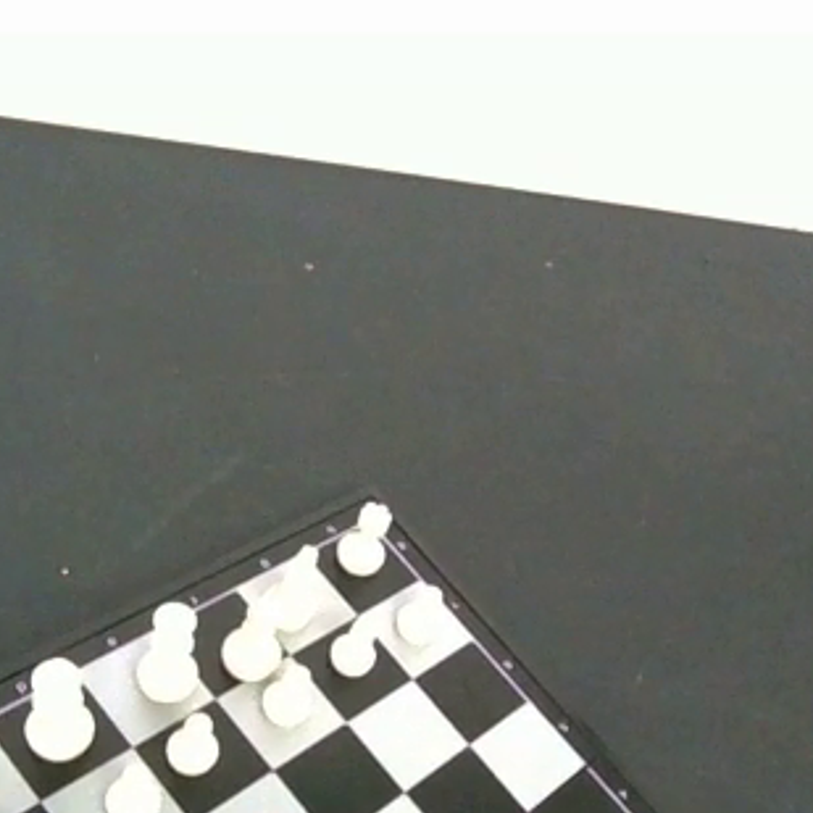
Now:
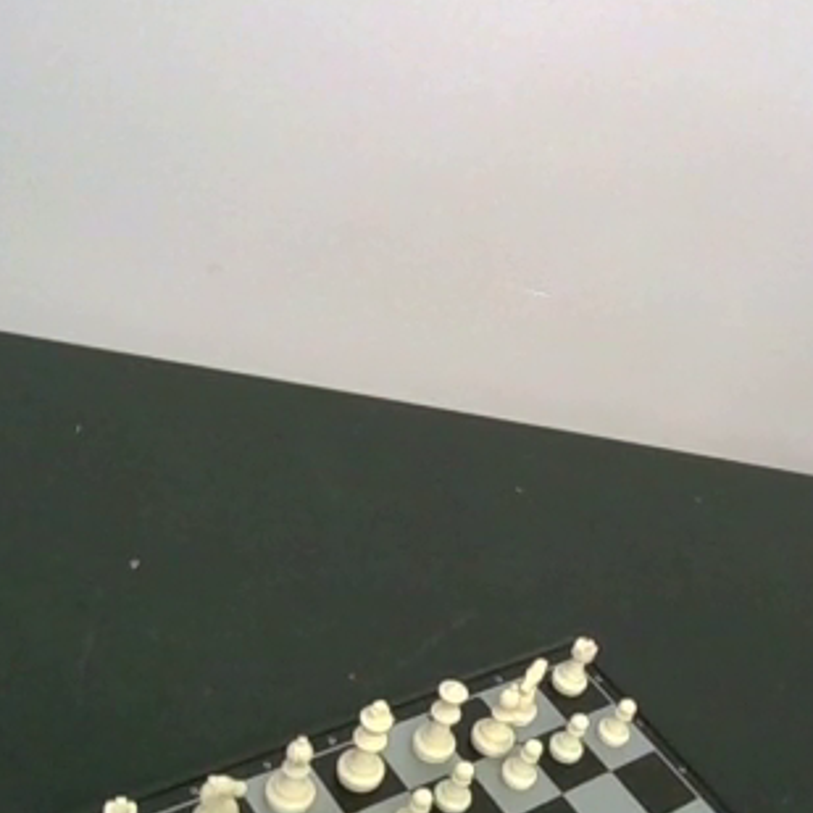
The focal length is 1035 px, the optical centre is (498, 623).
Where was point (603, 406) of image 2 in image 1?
[427, 136]
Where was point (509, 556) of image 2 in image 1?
[292, 368]
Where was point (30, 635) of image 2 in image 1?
out of view
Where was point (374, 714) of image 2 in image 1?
[49, 677]
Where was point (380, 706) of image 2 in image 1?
[55, 666]
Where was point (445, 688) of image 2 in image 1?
[163, 616]
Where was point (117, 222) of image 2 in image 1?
out of view
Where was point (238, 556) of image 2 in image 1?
out of view
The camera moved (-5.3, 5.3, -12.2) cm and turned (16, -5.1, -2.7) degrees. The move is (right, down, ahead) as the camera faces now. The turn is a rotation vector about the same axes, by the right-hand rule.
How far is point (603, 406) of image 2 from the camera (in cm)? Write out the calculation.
Match in image 1: (427, 136)
Lens distortion: small
Corrected for the turn = (427, 136) rotated by (-16, 5.1, 2.7) degrees = (536, 455)
Shift in x = 536 - 603 = -67 px
Pixels from centre = 536 - 498 = 38 px
Depth = (focal length * move right - pixels from centre * move ahead) / shift = (1035 * (-5.3) - 38 * (-12.2)) / (-67) = (-5485.5 - (-463.6)) / (-67) = -5021.9 / (-67) = 75.0 cm
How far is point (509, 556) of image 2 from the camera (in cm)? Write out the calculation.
Match in image 1: (292, 368)
Lens distortion: small
Corrected for the turn = (292, 368) rotated by (-16, 5.1, 2.7) degrees = (396, 657)
Shift in x = 396 - 509 = -113 px
Pixels from centre = 396 - 498 = -102 px
Depth = (focal length * move right - pixels from centre * move ahead) / shift = (1035 * (-5.3) - (-102) * (-12.2)) / (-113) = (-5485.5 - 1244.4) / (-113) = -6729.9 / (-113) = 59.6 cm
